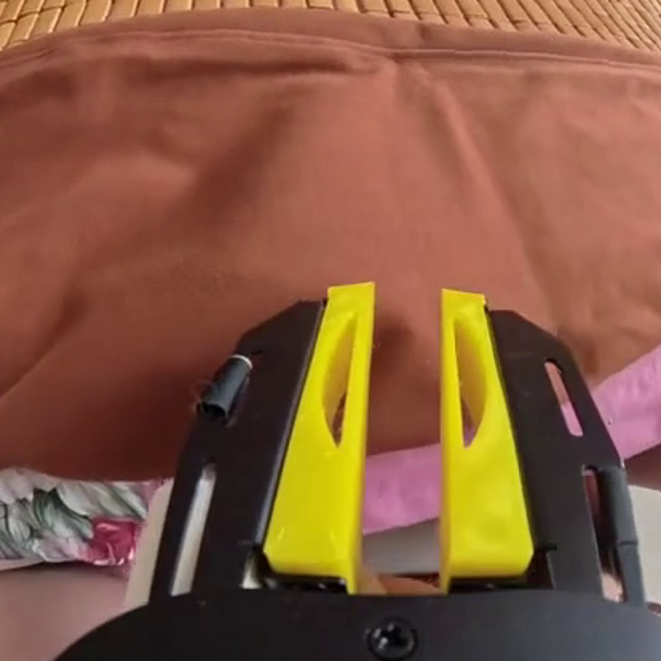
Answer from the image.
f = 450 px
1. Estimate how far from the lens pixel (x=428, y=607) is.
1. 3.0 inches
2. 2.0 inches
2.
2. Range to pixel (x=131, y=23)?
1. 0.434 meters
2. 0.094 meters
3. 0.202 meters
3.
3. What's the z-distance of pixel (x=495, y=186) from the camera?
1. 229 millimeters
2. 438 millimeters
1.
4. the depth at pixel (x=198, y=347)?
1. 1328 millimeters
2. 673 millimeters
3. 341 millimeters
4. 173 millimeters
4.
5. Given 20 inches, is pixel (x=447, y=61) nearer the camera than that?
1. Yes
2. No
1.
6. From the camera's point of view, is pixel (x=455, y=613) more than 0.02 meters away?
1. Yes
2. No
1.
